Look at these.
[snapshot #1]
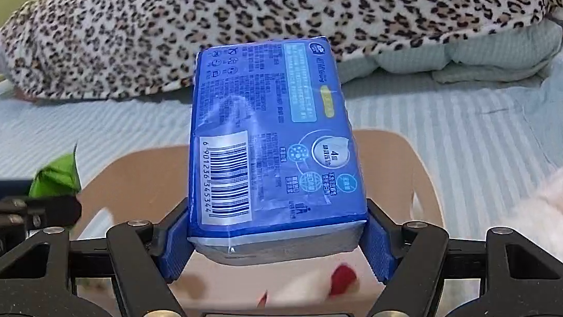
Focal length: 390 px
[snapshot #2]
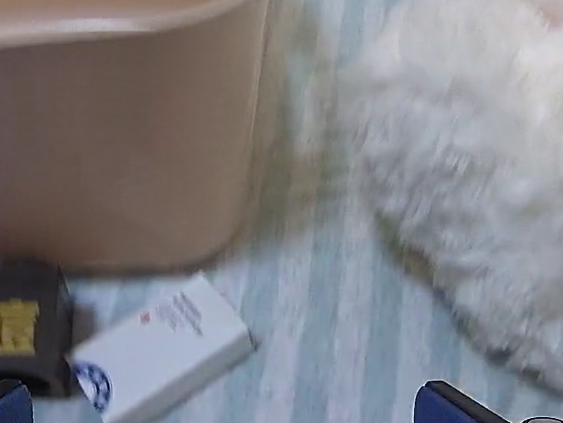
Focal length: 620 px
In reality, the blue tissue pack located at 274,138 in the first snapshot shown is 5.6 centimetres wide.
